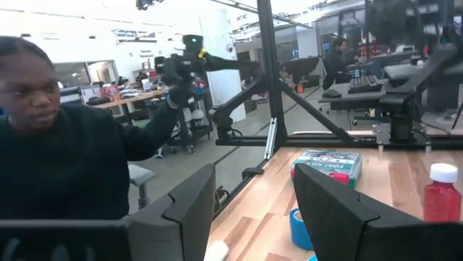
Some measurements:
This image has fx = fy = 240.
If the gripper moves left in the camera's view, relative to the roll at (299, 235) is it heading toward it or away from it? Answer: Away from it
Suppose the picture is rotated 180 degrees. Which side of the gripper would the bottle at (443, 196) then be on, left or right? Answer: Left
To move the roll at (299, 235) onto the spot of the bottle at (443, 196) by the shortest path, which way does it go in the image, right or left? Answer: Right
